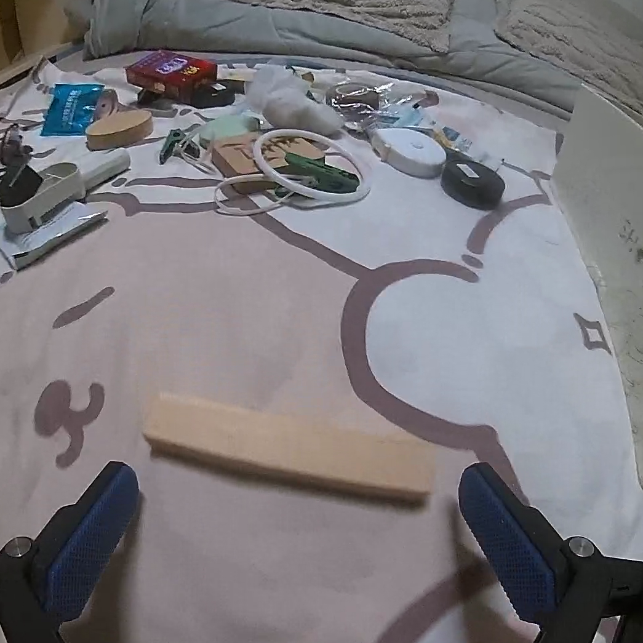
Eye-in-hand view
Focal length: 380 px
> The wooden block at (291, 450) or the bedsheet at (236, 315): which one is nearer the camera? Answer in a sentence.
Weighing the wooden block at (291, 450) against the bedsheet at (236, 315) for camera distance, the nearer is the wooden block.
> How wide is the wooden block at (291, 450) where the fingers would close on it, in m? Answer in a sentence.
The span of the wooden block at (291, 450) from edge to edge is 0.022 m.
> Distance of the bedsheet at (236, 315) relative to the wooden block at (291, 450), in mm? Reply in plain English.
Straight-line distance, the wooden block at (291, 450) to the bedsheet at (236, 315): 68 mm.
